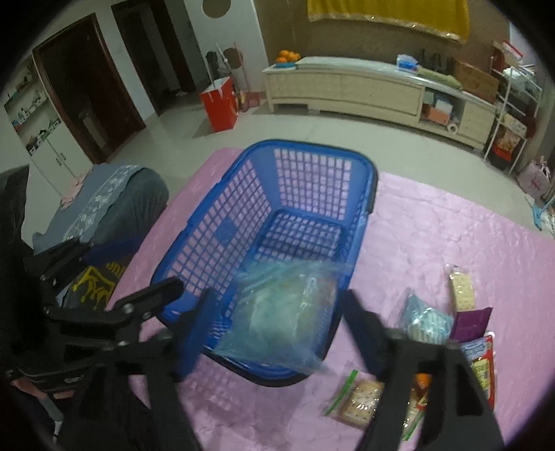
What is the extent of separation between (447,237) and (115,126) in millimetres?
3602

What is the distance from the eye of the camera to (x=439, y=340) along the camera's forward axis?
17.7cm

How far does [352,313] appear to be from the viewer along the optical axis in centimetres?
9.5

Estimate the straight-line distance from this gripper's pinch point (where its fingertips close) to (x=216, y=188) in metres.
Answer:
0.168

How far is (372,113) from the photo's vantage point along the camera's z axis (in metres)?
1.187

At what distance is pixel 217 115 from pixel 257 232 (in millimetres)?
1406

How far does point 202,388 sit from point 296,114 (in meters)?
1.656

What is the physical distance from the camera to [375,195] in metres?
0.201

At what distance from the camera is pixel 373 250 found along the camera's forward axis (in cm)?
29.7

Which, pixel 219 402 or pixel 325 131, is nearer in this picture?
pixel 219 402

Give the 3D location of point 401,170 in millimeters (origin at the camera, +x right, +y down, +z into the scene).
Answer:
(658, -347, 960)

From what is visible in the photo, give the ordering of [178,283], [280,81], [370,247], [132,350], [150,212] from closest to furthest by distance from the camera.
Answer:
[132,350] < [178,283] < [370,247] < [150,212] < [280,81]

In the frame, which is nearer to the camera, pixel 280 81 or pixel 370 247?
pixel 370 247

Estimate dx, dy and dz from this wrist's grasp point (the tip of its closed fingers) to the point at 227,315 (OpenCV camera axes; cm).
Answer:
(-7.4, 7.6, 15.2)

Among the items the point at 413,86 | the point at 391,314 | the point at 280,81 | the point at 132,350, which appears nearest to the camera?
the point at 132,350

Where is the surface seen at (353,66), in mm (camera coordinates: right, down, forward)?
(473, -1063, 956)

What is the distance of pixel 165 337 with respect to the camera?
7.1 cm

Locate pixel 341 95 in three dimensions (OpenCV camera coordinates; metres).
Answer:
(0.425, -0.954, 1.175)

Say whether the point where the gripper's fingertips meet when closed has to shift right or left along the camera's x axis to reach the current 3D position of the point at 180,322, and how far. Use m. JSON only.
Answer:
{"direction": "left", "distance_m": 0.045}

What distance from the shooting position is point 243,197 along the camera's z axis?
292 mm

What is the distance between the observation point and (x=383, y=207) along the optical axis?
335 mm

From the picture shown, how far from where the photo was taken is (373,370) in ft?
0.215

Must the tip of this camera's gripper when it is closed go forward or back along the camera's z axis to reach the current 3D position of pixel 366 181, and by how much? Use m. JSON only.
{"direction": "forward", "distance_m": 0.087}

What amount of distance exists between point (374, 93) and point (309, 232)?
4.291 feet

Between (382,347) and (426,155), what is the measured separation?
1.372 meters

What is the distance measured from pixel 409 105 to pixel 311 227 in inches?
52.82

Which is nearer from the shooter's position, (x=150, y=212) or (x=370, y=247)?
(x=370, y=247)
